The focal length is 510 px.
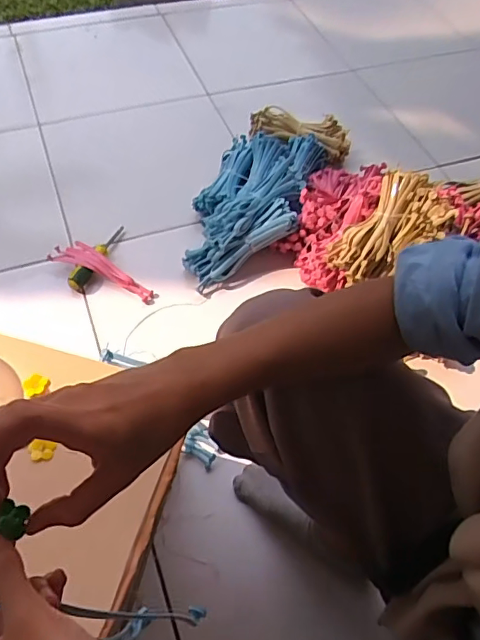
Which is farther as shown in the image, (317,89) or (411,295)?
(317,89)

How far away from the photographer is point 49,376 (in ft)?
1.681

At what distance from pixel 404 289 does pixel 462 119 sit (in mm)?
1025

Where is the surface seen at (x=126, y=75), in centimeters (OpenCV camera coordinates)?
(-25.5, -55.1, 114.7)

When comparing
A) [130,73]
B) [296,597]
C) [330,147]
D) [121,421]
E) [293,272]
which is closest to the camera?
[121,421]

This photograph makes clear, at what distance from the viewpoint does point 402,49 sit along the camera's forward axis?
49.80 inches

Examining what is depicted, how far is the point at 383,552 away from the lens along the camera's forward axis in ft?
1.432

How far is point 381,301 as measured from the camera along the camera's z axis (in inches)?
14.40

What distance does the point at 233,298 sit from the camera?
87.8cm

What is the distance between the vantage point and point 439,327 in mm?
346

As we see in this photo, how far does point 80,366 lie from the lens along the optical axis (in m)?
0.522

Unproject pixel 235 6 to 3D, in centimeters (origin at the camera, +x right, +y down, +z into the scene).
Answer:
(-1.2, -83.1, 134.8)

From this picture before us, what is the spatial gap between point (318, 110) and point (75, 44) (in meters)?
0.607

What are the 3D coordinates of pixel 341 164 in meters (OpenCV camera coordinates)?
(0.207, -0.318, 1.040)

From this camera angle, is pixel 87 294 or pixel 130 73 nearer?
pixel 87 294

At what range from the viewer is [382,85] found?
128.1 cm

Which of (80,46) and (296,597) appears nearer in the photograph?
(296,597)

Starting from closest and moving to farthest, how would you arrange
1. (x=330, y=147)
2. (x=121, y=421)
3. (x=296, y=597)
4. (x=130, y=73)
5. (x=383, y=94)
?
(x=121, y=421) < (x=296, y=597) < (x=330, y=147) < (x=130, y=73) < (x=383, y=94)

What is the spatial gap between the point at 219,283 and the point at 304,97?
648 millimetres

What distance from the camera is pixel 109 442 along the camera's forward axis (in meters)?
0.254

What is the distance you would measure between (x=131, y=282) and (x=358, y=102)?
842 mm

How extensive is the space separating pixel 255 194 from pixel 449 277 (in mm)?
596

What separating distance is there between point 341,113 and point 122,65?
0.572m
